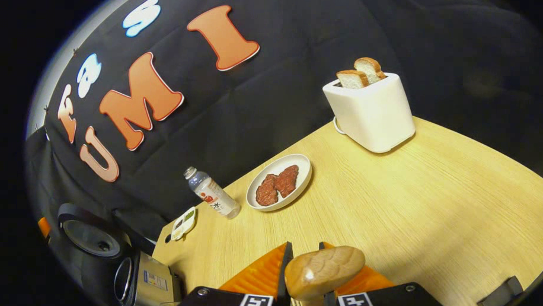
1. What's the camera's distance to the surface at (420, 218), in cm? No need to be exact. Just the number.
19
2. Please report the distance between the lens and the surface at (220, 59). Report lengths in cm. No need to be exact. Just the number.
56
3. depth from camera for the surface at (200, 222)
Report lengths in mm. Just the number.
624
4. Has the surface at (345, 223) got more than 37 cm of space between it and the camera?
Nope
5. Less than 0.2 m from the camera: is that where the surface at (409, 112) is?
Nope
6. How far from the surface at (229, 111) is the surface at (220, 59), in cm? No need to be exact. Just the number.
22
